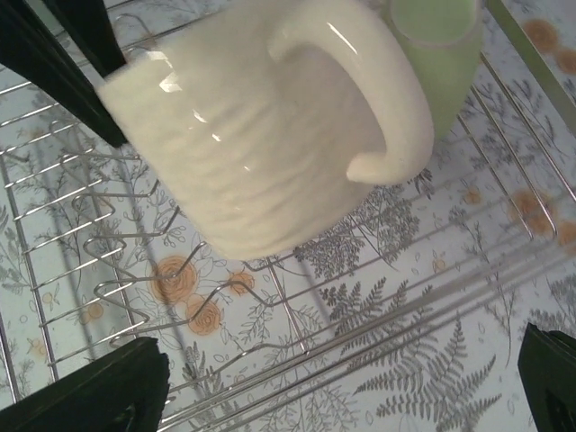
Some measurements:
Horizontally in the photo, is the path from the pale green cup seen at (x=436, y=49) to the cream cup seen at (x=258, y=135) to the right or to the left? left
The pale green cup seen at (x=436, y=49) stays put while the cream cup seen at (x=258, y=135) is moved to it. Is that move closer to the camera or farther from the camera? farther
To bring the cream cup seen at (x=258, y=135) over to the pale green cup seen at (x=436, y=49), does the robot need to move it down or up in the image? up
